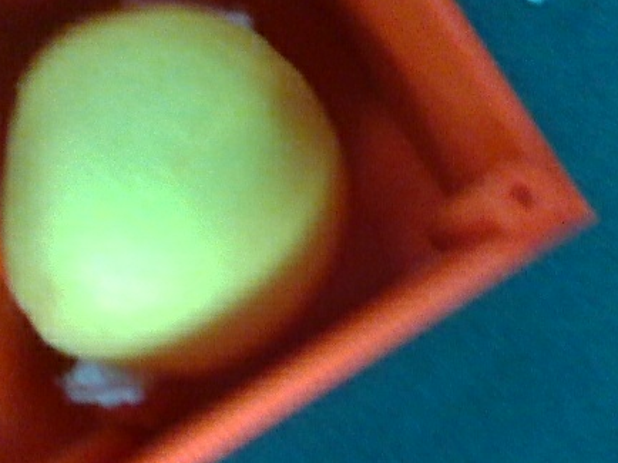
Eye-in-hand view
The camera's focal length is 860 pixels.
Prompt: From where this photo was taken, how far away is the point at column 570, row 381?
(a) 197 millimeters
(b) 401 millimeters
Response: (a) 197 millimeters

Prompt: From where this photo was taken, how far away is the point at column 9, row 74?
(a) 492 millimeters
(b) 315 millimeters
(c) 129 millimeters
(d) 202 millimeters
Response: (d) 202 millimeters

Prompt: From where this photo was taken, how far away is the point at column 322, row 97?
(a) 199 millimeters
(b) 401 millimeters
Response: (a) 199 millimeters

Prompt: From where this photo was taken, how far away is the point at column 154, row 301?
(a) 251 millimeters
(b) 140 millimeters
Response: (b) 140 millimeters

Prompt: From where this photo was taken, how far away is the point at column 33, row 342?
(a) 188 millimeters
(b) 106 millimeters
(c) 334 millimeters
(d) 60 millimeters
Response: (a) 188 millimeters

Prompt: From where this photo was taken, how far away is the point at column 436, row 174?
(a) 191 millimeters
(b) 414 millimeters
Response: (a) 191 millimeters

